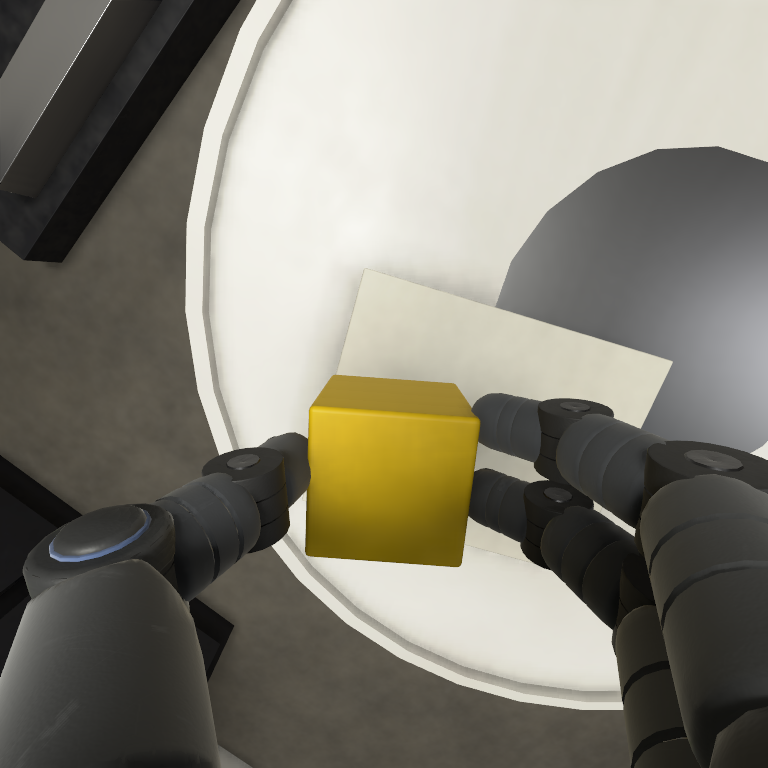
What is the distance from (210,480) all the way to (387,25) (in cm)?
42.9

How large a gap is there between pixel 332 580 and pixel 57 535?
1.544 ft

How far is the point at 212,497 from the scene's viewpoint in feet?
0.342

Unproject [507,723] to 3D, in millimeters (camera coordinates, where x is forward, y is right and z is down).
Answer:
(1488, 466, 1280)

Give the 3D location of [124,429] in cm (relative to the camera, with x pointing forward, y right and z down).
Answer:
(123.5, -81.2, 14.2)

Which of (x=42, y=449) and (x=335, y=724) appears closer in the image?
(x=42, y=449)

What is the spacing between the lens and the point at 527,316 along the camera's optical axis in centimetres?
41.4

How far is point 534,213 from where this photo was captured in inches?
15.32

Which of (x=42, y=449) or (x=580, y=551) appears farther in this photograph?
(x=42, y=449)

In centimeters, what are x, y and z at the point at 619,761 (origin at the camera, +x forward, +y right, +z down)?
(152.1, 90.8, 145.5)

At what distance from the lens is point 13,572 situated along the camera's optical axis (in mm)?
1030

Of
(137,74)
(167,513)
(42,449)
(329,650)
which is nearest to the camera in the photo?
(167,513)

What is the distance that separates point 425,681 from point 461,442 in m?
1.699

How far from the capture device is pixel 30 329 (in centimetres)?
116.5

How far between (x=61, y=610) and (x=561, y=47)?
49.5cm

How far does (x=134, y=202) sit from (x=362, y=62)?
3.241ft

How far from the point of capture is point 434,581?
0.496 metres

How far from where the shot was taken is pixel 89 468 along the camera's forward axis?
1.271m

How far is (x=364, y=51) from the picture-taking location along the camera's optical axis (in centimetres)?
36.0

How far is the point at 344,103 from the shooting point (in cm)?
37.0

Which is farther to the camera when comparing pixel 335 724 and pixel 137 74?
pixel 335 724

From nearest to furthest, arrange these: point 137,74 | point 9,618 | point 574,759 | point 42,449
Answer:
point 137,74 < point 9,618 < point 42,449 < point 574,759

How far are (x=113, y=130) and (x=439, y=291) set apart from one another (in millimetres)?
1022
